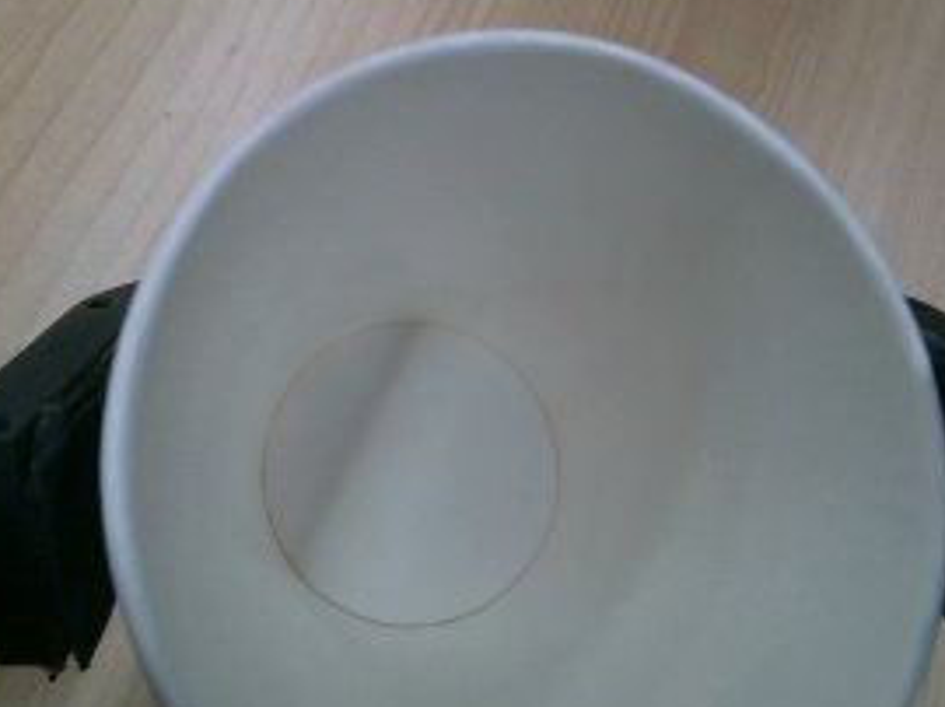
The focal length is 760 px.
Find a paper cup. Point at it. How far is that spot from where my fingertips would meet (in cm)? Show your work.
Where the fingertips would meet: at (480, 321), depth ~ 11.2 cm
Paper cup: at (526, 414), depth ~ 12.9 cm
Forward = object depth - fingertip depth = 12.9 - 11.2 = 1.7 cm
Right of the fingertips ~ 0.9 cm
Down from the fingertips ~ 1.6 cm
Straight-line distance = sqrt(forward**2 + right**2 + down**2) = sqrt(1.7**2 + 0.9**2 + 1.6**2) = 2.5 cm
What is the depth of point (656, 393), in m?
0.10
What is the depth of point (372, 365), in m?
0.13
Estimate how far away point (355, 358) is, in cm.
13.0
